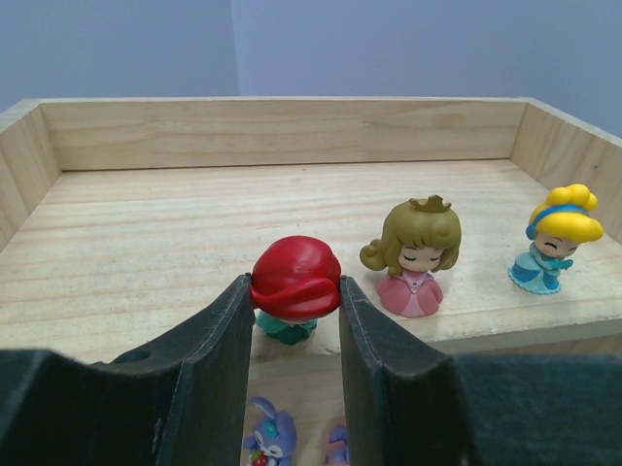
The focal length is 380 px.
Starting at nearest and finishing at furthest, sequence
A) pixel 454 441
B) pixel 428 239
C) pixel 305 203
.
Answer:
pixel 454 441
pixel 428 239
pixel 305 203

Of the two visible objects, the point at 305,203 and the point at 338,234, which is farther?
the point at 305,203

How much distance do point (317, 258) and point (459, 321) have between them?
9.1 cm

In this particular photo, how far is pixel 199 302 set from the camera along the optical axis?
0.186 meters

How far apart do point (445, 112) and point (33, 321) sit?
0.307 metres

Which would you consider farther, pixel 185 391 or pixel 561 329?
pixel 561 329

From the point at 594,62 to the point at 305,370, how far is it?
2.534 feet

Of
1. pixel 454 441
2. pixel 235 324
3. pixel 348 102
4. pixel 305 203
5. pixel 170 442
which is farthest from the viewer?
pixel 348 102

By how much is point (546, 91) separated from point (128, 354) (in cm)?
80.8

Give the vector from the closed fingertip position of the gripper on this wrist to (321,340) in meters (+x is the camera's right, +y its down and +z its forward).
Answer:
(0.010, 0.028, 0.023)

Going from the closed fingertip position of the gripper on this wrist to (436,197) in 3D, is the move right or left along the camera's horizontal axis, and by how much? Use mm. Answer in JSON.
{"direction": "right", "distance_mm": 58}

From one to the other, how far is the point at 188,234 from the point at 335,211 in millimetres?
97

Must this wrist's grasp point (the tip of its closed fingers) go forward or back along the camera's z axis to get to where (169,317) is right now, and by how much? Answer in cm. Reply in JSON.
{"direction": "forward", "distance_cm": 2.8}

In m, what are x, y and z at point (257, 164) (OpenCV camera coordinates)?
(-0.046, -0.059, 0.307)

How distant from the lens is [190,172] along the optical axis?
294mm

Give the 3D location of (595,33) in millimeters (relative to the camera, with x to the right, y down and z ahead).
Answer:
(460, -334, 616)

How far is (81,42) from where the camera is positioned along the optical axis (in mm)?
552

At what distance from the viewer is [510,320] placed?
0.186m

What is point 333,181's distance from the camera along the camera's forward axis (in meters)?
0.293

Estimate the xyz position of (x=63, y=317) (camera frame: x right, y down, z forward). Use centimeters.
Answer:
(-11.6, 3.7, 17.4)

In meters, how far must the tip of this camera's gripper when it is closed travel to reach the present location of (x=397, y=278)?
0.061

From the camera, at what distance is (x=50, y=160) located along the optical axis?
0.267m

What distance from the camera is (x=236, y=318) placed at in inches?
4.20

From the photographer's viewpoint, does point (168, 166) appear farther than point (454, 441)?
Yes

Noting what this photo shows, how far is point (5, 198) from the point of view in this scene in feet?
0.708

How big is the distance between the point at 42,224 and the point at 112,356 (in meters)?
0.123

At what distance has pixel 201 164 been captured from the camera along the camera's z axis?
299 millimetres
